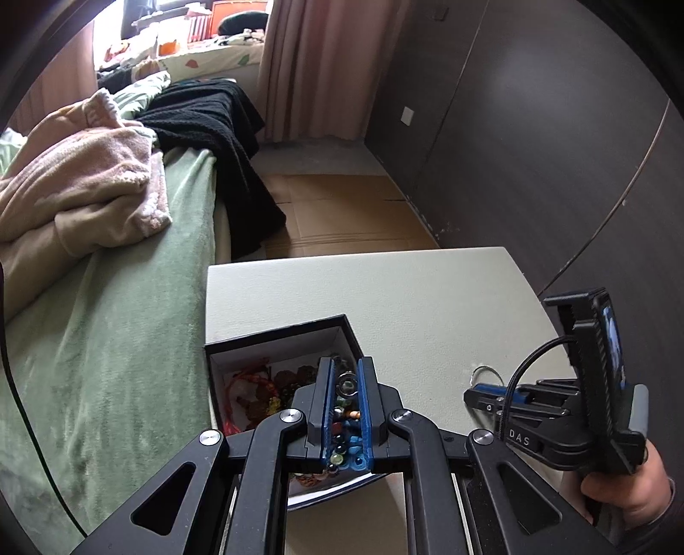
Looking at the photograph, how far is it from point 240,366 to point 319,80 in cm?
145.8

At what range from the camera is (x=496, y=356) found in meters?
0.26

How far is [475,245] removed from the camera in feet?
2.75

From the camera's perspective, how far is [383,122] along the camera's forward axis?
4.056 ft

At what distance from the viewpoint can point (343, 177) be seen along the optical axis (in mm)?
1212

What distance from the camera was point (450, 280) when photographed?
0.31 m

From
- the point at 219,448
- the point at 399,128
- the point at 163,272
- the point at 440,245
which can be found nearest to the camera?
the point at 219,448

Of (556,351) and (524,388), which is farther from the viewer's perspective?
(556,351)

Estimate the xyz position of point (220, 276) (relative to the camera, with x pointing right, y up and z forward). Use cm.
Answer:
(-12.7, 2.1, 25.0)

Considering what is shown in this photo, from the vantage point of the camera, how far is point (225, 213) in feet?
1.90

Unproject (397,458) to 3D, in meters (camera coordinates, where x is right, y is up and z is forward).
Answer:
(0.016, -0.048, 0.067)

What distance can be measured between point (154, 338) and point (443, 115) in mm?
1140

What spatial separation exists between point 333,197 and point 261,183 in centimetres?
48.0

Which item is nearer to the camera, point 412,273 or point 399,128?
point 412,273

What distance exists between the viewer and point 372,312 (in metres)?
0.26

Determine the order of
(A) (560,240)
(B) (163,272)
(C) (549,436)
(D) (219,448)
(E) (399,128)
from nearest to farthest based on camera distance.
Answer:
(D) (219,448) → (C) (549,436) → (B) (163,272) → (A) (560,240) → (E) (399,128)

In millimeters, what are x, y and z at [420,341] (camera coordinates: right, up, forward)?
(77, -45, 252)

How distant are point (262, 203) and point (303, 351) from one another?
643 mm

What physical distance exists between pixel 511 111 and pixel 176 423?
100.7cm

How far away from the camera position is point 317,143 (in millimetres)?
1399

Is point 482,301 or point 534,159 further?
point 534,159

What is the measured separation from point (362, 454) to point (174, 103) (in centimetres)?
105.2

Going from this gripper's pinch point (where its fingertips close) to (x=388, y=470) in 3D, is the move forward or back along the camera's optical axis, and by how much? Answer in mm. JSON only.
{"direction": "back", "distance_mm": 62}

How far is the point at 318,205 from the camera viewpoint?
1050 millimetres

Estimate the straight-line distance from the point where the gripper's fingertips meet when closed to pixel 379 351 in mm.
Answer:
114

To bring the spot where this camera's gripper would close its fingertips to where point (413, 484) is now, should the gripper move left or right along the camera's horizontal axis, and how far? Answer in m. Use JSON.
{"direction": "right", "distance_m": 0.018}

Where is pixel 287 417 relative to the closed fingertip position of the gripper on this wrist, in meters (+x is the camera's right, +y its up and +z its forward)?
(-0.019, -0.006, -0.050)
